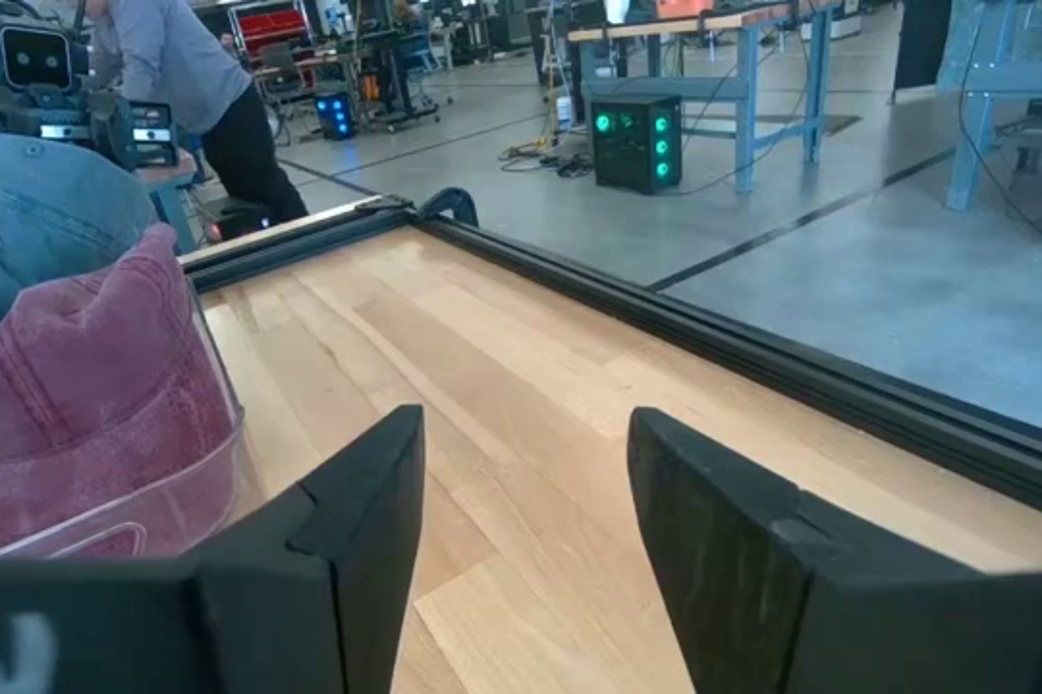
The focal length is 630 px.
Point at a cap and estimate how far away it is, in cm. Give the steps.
Location: (43, 423)
Opposite edges: (13, 306), (81, 512)
Size in pixels = sqrt((81 - 13)^2 + (512 - 306)^2) = 217 px
Actual size ≈ 10.4 cm
Depth = focal length * actual size / size in pixels = 630 * 10.4 / 217 = 30.2 cm
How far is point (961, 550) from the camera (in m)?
0.254
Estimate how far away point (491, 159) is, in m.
4.707
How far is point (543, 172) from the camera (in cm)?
417.5
